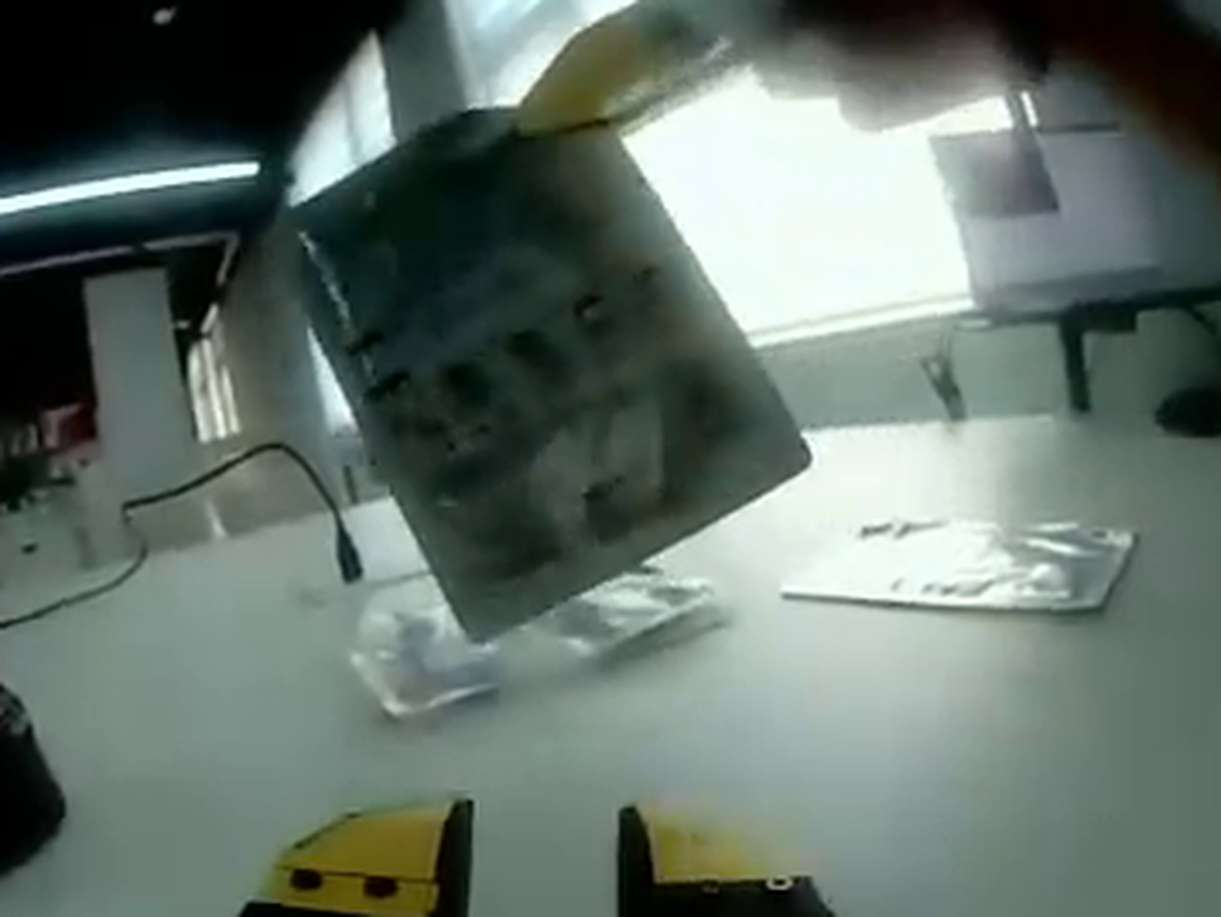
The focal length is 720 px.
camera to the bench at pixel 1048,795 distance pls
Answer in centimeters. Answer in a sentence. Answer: From the lens, the bench at pixel 1048,795 is about 14 centimeters away.
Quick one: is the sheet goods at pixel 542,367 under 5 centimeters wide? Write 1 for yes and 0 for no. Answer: 0
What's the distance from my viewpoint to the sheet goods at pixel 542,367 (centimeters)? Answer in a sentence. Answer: The camera sees the sheet goods at pixel 542,367 at a depth of 22 centimeters.
